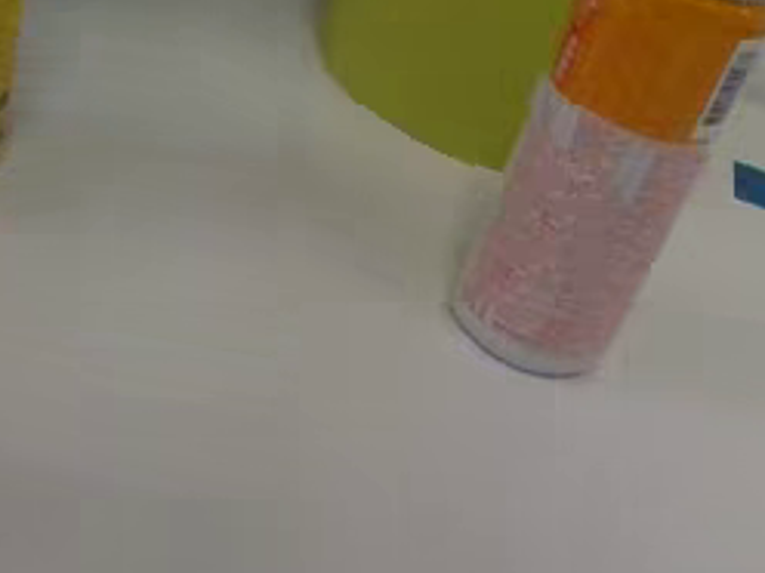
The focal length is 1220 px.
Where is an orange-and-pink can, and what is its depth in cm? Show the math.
Location: (658, 38)
Edges: (531, 112), (696, 181)
Size in the image = sqrt((696 - 531)^2 + (181 - 112)^2) = 179 px
True size ≈ 5.0 cm
Distance from the camera = focal length * true size / size in the image = 1220 * 5.0 / 179 = 34.1 cm
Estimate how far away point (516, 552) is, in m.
0.32
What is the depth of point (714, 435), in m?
0.38
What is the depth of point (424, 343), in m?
0.38
